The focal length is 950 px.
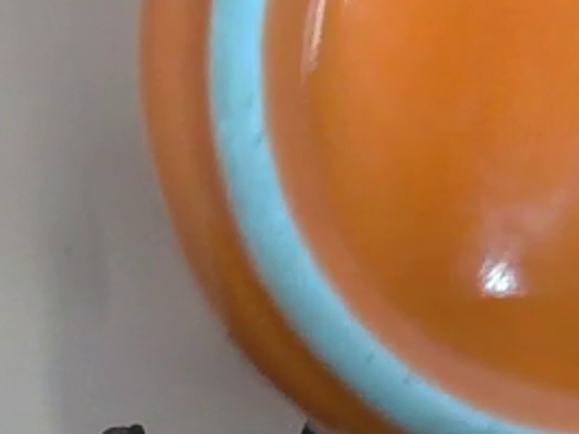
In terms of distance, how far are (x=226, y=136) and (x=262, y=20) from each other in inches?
0.45

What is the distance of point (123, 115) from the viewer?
162 millimetres

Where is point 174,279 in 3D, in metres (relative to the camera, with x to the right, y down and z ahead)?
(-0.020, 0.011, 0.166)

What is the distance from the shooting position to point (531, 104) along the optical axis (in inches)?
3.75

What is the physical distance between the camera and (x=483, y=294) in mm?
96

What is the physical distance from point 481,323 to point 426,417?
11mm

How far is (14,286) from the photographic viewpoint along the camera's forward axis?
0.544 feet

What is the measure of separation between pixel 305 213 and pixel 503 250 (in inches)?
0.80

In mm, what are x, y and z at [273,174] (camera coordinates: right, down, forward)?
(-2, -4, 94)

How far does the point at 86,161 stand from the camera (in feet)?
0.536

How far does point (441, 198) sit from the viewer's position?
0.096 meters

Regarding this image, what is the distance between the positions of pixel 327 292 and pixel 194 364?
0.079 meters

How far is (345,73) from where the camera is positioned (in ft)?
0.315

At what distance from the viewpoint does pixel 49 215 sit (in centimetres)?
16.4

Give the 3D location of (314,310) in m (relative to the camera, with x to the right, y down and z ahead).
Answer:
(0.003, 0.010, 0.094)

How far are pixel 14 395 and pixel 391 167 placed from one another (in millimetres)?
101

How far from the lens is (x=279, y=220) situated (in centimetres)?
9.4
